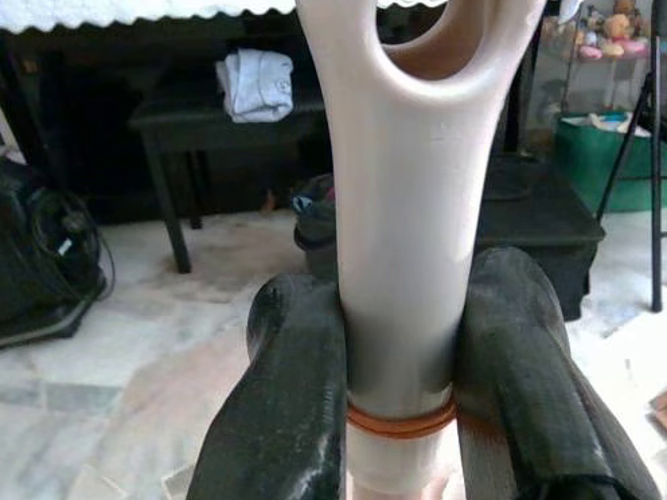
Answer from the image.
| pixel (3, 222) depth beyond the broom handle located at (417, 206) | 42.9 inches |
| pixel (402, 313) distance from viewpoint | 3.1 inches |
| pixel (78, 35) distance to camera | 49.0 inches |
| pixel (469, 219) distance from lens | 3.0 inches |
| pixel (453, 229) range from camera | 3.0 inches |
